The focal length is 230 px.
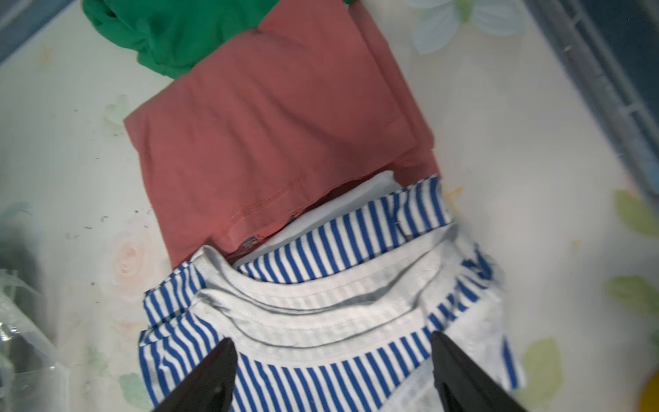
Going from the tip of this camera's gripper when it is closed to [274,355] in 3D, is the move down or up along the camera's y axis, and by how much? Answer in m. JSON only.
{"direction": "down", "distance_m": 0.055}

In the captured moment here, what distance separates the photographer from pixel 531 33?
19.3 centimetres

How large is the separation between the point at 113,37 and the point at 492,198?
40.1 cm

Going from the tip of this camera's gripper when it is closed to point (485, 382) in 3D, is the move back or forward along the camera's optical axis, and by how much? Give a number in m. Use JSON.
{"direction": "back", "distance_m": 0.028}

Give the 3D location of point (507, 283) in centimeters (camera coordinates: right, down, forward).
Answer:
(14.1, 5.3, 18.5)

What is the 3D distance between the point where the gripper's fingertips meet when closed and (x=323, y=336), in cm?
9.0

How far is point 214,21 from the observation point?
220 millimetres

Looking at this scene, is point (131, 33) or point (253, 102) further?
point (131, 33)

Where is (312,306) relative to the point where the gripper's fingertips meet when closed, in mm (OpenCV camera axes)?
(-15, 18, 84)

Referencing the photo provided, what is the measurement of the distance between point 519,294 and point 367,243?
0.425 ft

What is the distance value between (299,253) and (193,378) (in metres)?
0.109

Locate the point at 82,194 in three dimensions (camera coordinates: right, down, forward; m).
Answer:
(-0.290, -0.018, 0.269)

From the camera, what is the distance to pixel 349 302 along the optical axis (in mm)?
175

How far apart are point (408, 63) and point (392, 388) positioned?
0.815 ft

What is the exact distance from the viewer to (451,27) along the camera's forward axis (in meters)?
0.203

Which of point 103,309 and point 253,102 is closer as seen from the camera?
point 253,102

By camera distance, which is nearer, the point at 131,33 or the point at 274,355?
the point at 274,355

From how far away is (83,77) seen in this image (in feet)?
0.914

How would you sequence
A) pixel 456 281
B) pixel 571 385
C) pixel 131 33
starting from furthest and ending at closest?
pixel 131 33 > pixel 571 385 > pixel 456 281

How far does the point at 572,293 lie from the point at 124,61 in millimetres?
488

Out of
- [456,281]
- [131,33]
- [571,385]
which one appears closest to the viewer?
[456,281]

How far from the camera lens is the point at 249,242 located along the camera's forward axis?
20.1 cm

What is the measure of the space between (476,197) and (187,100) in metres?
0.273

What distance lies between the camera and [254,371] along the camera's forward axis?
186 millimetres

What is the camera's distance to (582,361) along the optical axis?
17.3cm

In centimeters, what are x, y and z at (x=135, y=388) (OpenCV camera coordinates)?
(-20.7, 17.4, 24.4)

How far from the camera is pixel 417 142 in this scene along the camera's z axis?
0.586 ft
